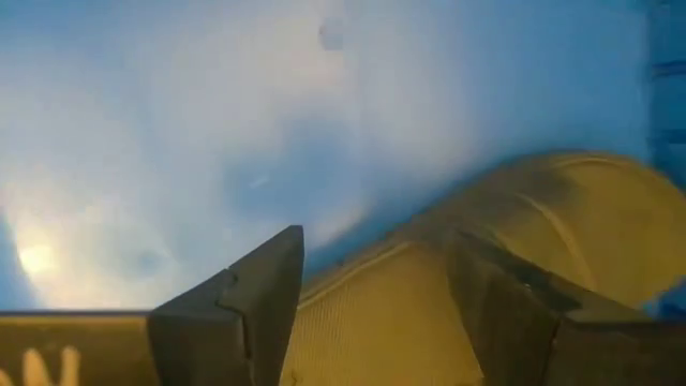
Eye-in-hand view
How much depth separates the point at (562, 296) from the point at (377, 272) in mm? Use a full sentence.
How much farther the point at (377, 272) is than the point at (562, 296) from the camera: 74 mm.
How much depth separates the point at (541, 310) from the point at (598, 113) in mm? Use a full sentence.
How much farther the point at (598, 113) is than the point at (541, 310) from the camera: 96 mm.
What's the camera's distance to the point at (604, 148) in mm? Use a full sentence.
Measured from the camera, the point at (604, 148) is 161 mm away.
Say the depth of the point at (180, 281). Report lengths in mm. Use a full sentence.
The camera is separated from the point at (180, 281) by 159 mm.
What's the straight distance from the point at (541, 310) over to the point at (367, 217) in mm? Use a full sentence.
The Euclidean distance from the point at (541, 310) to the point at (367, 217) measures 101 mm.
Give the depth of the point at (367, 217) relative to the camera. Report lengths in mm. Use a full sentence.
The range from the camera to the point at (367, 217) is 161 mm.
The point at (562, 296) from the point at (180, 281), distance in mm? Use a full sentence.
The real-world distance between the point at (562, 296) and the point at (180, 281) is approximately 152 mm.
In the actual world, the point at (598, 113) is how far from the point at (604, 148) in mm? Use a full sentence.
The straight-line distance between the point at (598, 113) and the point at (604, 148) is 17 mm.
